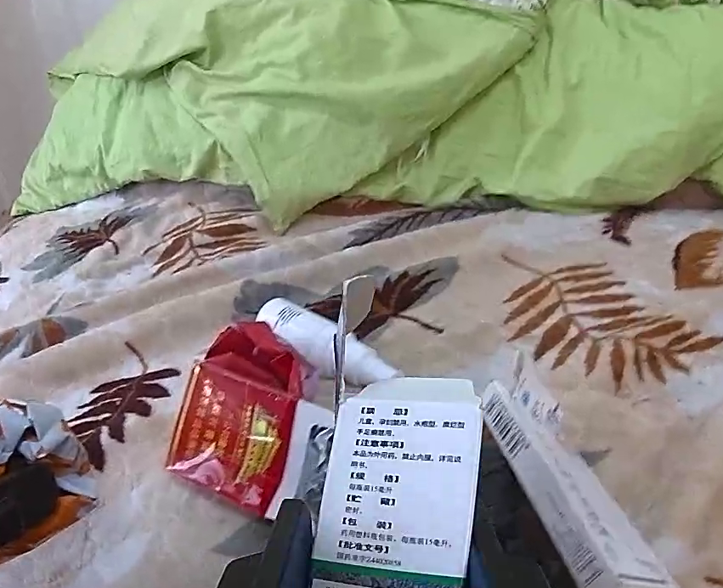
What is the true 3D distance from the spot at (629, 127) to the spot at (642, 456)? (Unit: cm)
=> 37.0cm.
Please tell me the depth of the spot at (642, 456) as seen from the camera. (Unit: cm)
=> 22.1cm.
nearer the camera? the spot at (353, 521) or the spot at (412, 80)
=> The spot at (353, 521).
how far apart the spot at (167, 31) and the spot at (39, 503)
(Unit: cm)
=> 53.6cm.
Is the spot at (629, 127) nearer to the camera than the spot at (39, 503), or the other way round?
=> The spot at (39, 503).
